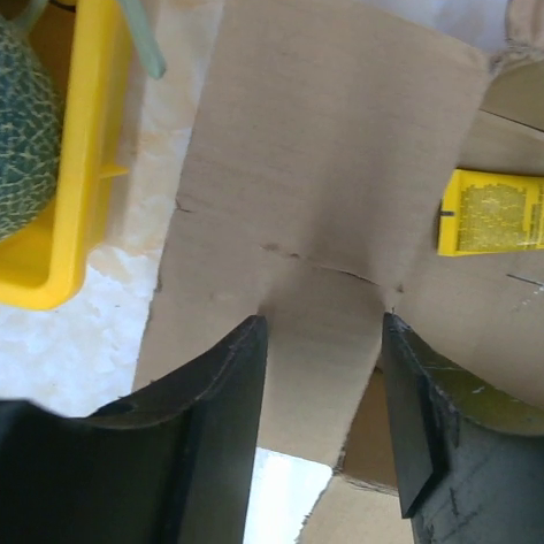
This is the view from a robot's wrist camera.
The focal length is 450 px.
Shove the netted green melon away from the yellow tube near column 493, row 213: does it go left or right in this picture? left
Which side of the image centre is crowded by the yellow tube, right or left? right
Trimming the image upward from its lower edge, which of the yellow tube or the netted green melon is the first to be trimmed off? the yellow tube
